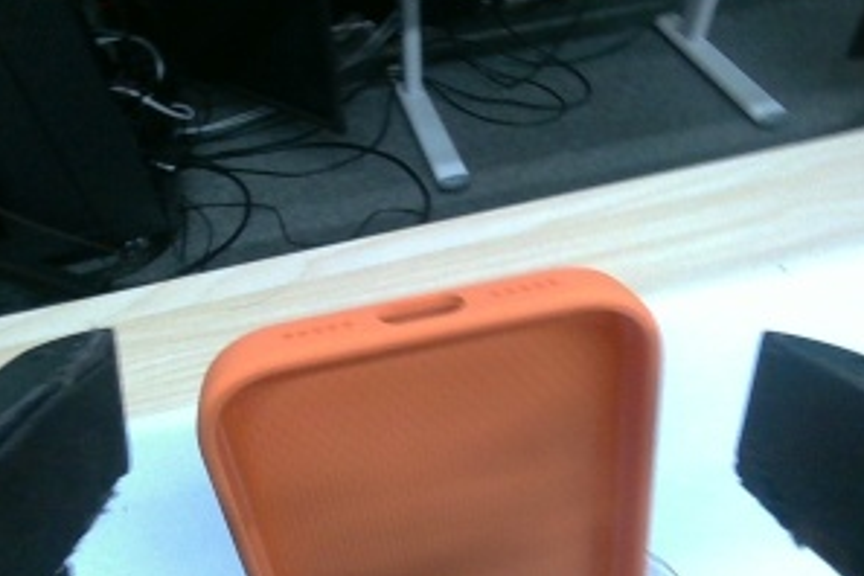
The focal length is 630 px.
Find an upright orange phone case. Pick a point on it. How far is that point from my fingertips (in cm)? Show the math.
Where the fingertips would meet: pixel (432, 347), depth ≈ 11.2 cm
Upright orange phone case: pixel (443, 472), depth ≈ 11.3 cm
Forward = object depth - fingertip depth = 11.3 - 11.2 = 0.1 cm
Right of the fingertips ≈ 0.2 cm
Down from the fingertips ≈ 2.3 cm
Straight-line distance = √(forward² + right² + down²) = √(0.1² + 0.2² + 2.3²) = 2.3 cm
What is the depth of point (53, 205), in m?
1.21
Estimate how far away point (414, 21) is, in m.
1.46
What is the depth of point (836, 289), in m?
0.27
